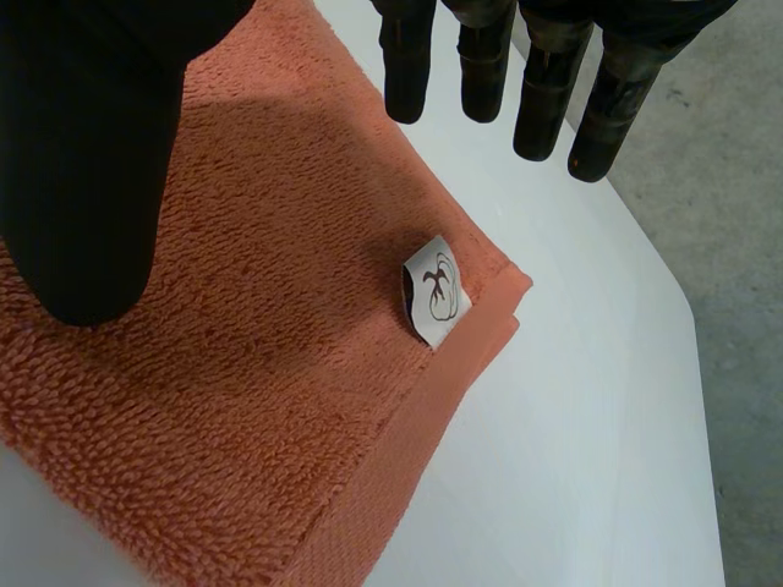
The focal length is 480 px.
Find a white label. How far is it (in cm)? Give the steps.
Location: (434, 291)
Edge pixels: (418, 251), (447, 333)
Size in the image = √((447 - 418)² + (333 - 251)²) = 87 px
Physical size ≈ 3.3 cm
Depth = focal length × physical size / size in the image = 480 × 3.3 / 87 = 18.2 cm
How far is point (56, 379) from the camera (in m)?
0.09
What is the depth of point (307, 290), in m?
0.15
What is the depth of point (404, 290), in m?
0.17
